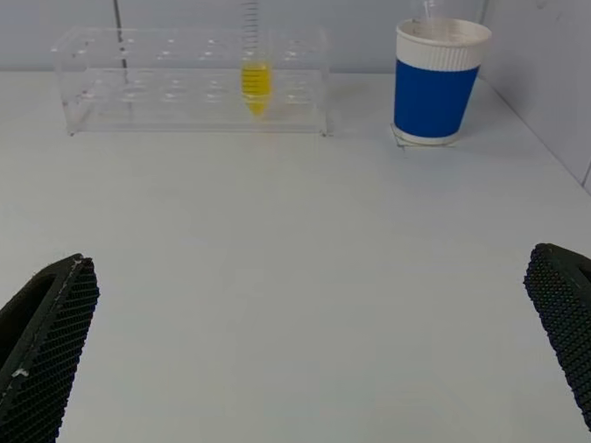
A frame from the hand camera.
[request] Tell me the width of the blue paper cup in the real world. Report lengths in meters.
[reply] roughly 0.062 m
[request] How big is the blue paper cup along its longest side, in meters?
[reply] Maybe 0.110 m.
